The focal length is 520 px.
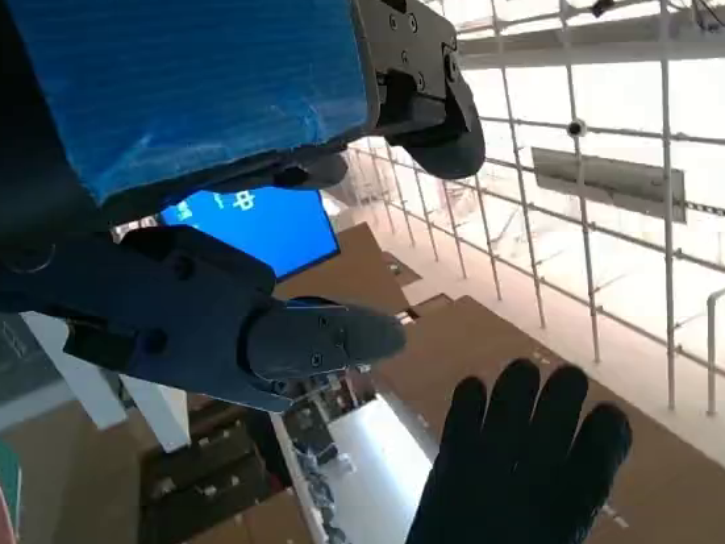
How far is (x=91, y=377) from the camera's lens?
982 mm

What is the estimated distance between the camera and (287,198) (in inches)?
43.11

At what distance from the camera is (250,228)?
3.554 feet

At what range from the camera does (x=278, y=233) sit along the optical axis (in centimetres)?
109.7

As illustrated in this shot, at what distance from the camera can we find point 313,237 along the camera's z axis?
1.119 metres

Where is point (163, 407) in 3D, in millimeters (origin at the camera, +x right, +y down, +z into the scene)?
(-383, 262, 1003)

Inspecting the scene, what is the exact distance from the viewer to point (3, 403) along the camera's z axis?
1107 millimetres

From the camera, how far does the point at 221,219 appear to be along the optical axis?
1070 mm

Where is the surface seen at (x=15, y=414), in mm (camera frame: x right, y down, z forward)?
(-744, 305, 1119)

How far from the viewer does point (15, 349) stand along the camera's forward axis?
118.2 centimetres

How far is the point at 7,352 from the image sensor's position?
1.175 m
